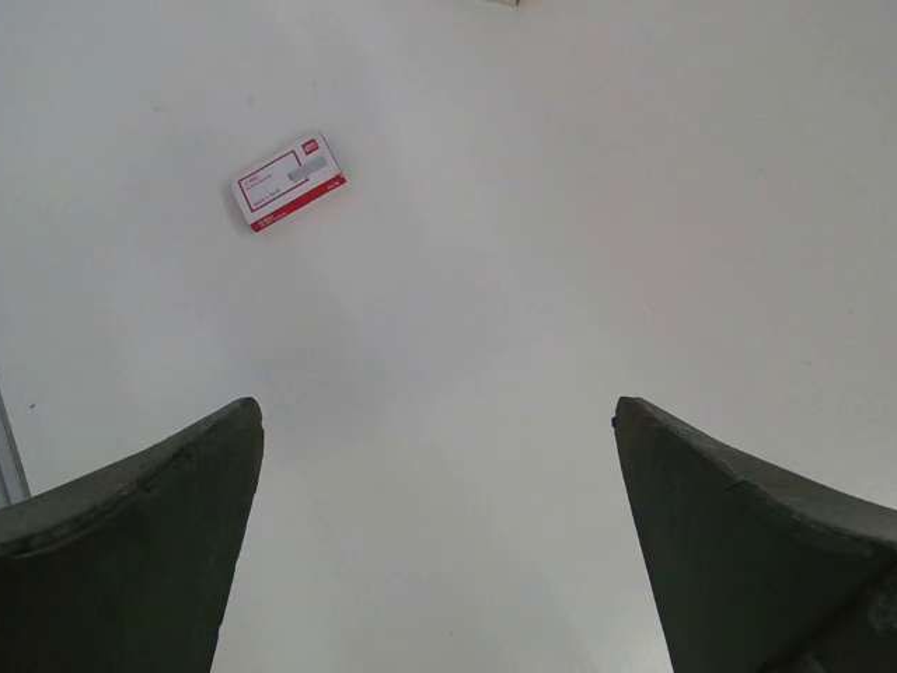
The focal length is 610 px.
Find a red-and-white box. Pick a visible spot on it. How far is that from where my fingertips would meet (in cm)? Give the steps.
Where the fingertips would meet: pixel (438, 412), depth ≈ 14.9 cm
Red-and-white box: pixel (295, 175), depth ≈ 38.5 cm
Forward = object depth - fingertip depth = 38.5 - 14.9 = 23.6 cm
Right of the fingertips ≈ -9.5 cm
Down from the fingertips ≈ -12.3 cm
Total distance = sqrt(forward^2 + right^2 + down^2) = sqrt(23.6^2 + (-9.5)^2 + (-12.3)^2) = 28.3 cm
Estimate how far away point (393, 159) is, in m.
0.391
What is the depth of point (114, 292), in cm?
40.4
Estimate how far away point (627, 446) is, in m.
0.141
